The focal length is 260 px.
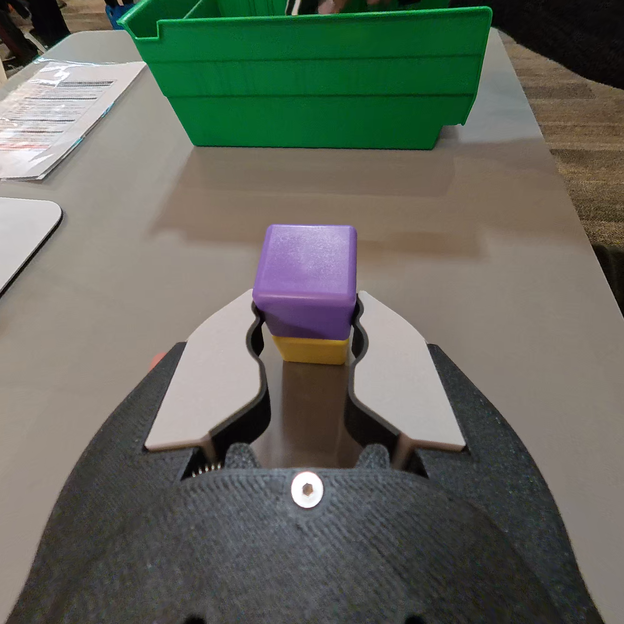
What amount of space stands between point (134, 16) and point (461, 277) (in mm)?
344

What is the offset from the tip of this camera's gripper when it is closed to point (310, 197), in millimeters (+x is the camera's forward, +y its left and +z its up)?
(108, 0, 101)

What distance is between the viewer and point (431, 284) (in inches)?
7.80

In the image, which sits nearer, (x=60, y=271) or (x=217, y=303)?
(x=217, y=303)

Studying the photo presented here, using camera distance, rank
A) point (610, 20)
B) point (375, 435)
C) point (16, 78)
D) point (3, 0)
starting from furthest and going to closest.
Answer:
point (3, 0), point (16, 78), point (610, 20), point (375, 435)

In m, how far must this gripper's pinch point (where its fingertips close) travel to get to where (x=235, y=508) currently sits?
0.108

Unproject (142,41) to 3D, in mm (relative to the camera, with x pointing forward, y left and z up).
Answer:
(215, 139, 222)

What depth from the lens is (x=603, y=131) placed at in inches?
54.71

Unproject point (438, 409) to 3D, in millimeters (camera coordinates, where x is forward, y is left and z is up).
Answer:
(69, -34, -26)

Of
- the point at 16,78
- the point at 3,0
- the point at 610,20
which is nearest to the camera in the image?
the point at 610,20

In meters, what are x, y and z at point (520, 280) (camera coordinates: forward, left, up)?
(0.195, -0.156, 0.024)

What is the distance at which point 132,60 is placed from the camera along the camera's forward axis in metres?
0.425

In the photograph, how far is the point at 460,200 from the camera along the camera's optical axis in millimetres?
237

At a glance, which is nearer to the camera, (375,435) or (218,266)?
(375,435)

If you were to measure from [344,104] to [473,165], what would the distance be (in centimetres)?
13.8

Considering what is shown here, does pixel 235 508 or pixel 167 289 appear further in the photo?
pixel 167 289

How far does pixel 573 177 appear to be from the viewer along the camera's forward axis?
48.91 inches

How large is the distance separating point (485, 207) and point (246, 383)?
258 millimetres

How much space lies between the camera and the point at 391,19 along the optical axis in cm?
18.6

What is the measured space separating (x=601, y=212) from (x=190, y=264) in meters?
1.681

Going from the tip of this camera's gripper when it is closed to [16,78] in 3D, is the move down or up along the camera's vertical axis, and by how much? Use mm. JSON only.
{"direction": "up", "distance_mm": 361}

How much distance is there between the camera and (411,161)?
0.877ft

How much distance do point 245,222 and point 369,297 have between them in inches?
6.65

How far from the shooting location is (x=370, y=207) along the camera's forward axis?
0.790 ft

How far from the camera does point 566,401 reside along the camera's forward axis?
15.5cm

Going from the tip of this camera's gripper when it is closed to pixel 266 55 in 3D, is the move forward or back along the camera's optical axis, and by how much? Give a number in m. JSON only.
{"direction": "forward", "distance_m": 0.070}
